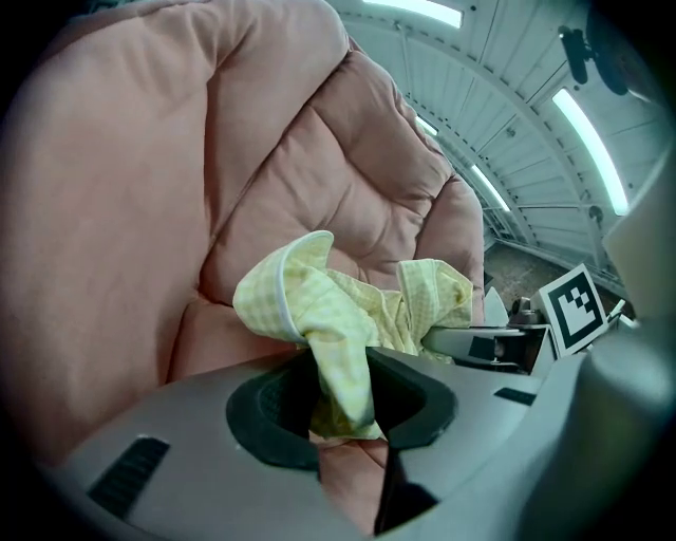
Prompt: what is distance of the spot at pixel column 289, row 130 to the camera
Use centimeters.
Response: 16.5

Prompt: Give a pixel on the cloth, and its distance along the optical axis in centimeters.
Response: column 336, row 364, 8.2 centimeters

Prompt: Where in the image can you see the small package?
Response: Not in this picture

